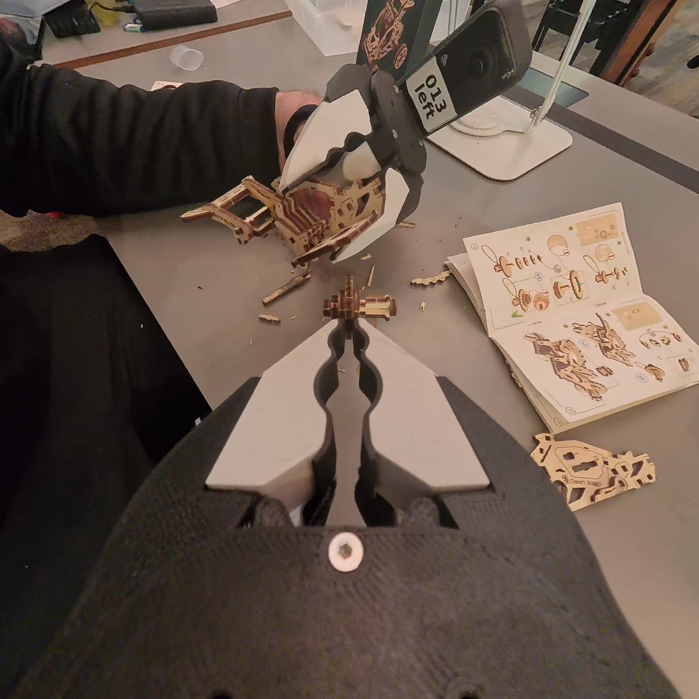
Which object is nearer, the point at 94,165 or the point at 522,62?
the point at 522,62

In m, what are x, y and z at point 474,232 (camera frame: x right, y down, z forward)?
(0.133, -0.124, 0.311)

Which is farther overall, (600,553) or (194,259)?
(194,259)

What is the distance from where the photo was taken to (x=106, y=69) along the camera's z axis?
1.483 ft

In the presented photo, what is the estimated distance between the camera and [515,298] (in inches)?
9.97

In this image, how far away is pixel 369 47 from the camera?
34.4cm

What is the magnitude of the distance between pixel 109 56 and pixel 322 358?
2.323 feet

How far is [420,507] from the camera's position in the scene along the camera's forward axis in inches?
2.33

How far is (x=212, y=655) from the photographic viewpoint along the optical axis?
0.128 feet

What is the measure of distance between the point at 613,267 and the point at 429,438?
31.6 cm

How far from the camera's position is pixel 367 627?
4.2 centimetres

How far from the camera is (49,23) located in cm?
47.2

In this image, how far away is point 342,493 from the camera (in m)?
0.194

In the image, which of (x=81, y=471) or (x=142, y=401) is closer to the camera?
(x=81, y=471)

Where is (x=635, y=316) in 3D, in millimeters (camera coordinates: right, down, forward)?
(252, -29, 259)

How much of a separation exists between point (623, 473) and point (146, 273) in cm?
41.3

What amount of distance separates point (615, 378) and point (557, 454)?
75mm
